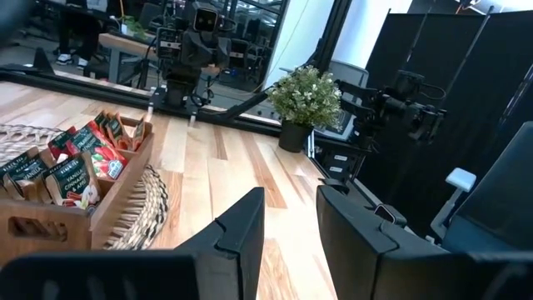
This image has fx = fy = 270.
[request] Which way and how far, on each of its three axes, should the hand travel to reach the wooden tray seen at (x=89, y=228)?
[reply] 166 mm to the left, 86 mm down and 99 mm forward.
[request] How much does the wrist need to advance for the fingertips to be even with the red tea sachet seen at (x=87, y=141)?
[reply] 196 mm.
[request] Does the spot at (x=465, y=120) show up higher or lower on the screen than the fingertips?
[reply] Higher.
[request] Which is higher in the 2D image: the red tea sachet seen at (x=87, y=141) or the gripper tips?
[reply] The red tea sachet seen at (x=87, y=141).
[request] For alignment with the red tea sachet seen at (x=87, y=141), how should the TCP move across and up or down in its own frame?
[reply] 218 mm to the left and 37 mm down.
